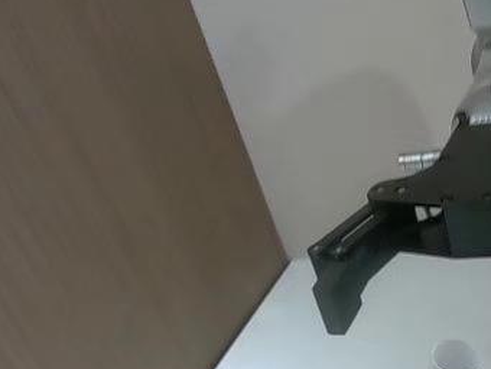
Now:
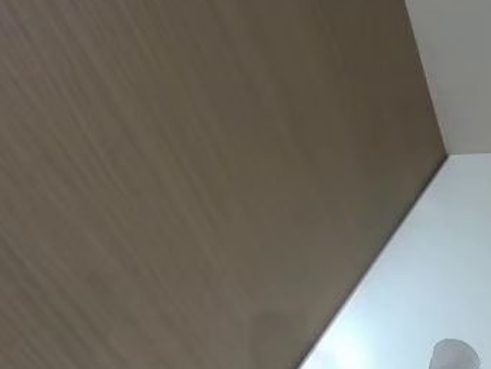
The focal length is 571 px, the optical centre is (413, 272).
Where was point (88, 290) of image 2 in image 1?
out of view
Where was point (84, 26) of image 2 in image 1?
out of view
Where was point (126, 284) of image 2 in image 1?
out of view
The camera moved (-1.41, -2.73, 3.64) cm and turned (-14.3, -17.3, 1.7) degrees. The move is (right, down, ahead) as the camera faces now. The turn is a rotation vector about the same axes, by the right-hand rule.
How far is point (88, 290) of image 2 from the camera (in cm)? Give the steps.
Match in image 1: out of view, so can't triangulate
Depth by eye ≈ 38.1 cm
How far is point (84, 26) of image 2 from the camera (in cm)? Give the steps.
Match in image 1: out of view, so can't triangulate
Depth by eye ≈ 37.4 cm
